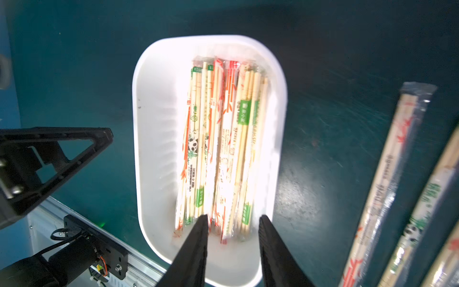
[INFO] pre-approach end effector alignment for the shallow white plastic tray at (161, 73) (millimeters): 82 to the left; 66 up
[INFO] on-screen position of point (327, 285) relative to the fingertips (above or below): below
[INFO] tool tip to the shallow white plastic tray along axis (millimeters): 141
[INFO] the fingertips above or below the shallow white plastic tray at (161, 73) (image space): below
